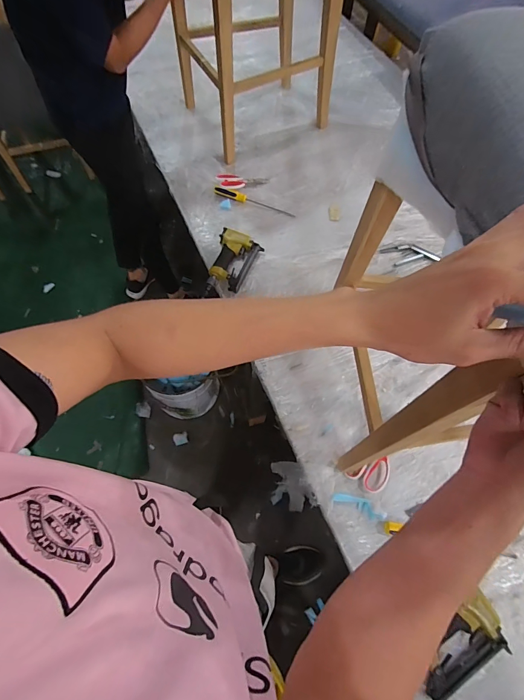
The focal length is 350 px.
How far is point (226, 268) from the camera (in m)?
1.034
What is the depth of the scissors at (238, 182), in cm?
121.6
